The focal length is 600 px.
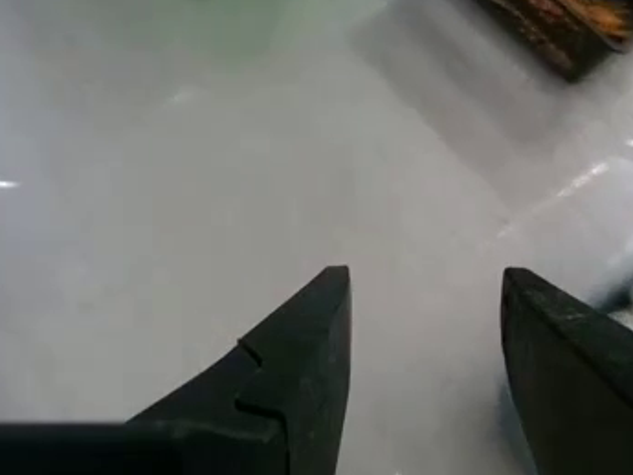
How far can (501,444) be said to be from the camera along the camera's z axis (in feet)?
0.83

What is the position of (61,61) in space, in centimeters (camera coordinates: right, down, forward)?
(-12.7, -8.9, 31.0)

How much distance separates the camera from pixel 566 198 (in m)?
0.30

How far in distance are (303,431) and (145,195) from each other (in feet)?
0.77

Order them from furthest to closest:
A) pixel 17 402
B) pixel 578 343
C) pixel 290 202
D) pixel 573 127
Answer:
pixel 573 127
pixel 290 202
pixel 17 402
pixel 578 343

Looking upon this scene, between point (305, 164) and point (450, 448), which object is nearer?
point (450, 448)

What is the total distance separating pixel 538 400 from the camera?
8.8 centimetres

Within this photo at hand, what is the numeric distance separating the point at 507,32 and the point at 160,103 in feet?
0.66

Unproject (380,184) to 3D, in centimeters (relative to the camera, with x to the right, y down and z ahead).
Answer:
(3.2, -2.7, 29.6)

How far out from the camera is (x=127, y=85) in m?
0.31

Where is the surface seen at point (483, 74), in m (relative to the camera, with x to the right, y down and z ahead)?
(0.095, -0.093, 0.329)

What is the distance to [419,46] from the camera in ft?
1.09

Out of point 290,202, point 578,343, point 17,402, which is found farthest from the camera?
point 290,202

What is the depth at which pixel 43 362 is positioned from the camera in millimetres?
254

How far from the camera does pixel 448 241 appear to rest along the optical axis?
11.28 inches

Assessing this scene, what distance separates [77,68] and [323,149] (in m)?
0.13

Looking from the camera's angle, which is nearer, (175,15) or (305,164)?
(305,164)

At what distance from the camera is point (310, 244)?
282 mm

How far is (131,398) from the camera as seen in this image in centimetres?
25.1

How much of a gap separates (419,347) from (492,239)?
67mm

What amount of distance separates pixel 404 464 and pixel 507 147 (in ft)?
0.55

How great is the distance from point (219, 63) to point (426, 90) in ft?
0.37

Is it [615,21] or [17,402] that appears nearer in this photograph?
[17,402]
